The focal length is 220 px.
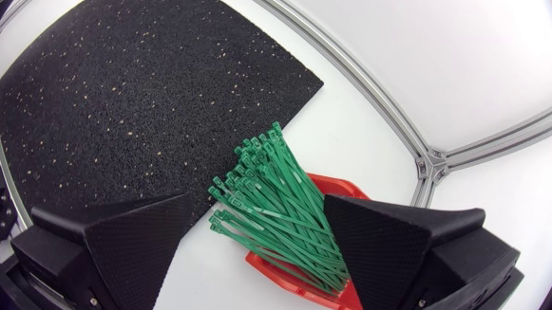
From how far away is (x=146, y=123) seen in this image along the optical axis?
0.931ft

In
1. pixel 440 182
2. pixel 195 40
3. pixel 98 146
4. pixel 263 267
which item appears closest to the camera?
pixel 263 267

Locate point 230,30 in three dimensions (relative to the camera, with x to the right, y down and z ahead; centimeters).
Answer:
(-8.8, -24.7, 37.1)

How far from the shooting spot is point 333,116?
41.4 centimetres

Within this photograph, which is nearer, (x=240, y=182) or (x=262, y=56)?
(x=240, y=182)

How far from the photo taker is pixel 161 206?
0.070 meters

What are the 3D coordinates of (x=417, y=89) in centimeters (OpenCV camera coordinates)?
(32.2, -14.1, 39.5)

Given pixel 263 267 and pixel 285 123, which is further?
pixel 285 123

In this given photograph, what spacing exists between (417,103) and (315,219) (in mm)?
374

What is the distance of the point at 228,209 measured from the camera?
0.307 metres

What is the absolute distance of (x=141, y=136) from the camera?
27.7 centimetres

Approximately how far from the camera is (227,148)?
0.318 meters

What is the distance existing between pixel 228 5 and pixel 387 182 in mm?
536

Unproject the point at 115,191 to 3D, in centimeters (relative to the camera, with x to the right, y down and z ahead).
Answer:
(-22.9, 5.8, 24.6)

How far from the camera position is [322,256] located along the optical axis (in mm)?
278

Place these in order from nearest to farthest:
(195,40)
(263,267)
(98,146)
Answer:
1. (263,267)
2. (98,146)
3. (195,40)

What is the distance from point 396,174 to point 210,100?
0.421 metres

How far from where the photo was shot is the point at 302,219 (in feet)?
0.854

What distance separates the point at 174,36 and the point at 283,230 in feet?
1.249

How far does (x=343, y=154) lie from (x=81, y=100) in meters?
0.491

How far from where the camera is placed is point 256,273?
0.977 feet

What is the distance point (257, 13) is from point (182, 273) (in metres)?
0.538
